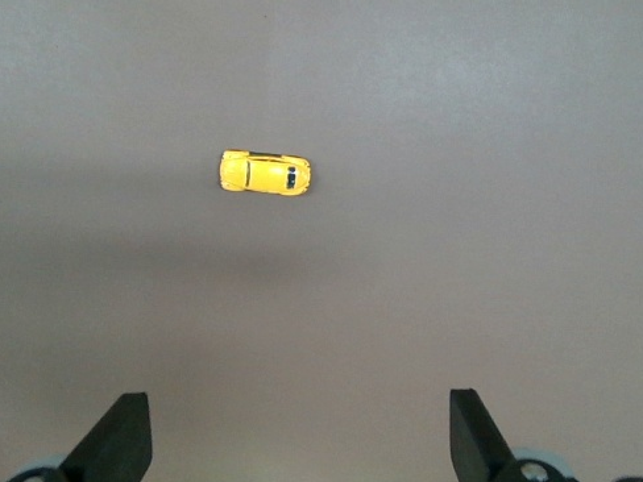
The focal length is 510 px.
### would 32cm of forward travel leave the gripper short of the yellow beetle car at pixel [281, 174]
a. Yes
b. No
a. Yes

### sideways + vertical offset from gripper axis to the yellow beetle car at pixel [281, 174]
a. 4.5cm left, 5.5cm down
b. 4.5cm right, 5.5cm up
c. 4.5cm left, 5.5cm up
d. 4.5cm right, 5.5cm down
c. 4.5cm left, 5.5cm up

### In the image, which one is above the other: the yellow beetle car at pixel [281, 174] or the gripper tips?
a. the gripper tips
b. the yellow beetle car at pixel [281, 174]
b. the yellow beetle car at pixel [281, 174]

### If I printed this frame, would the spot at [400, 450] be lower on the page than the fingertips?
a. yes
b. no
a. yes

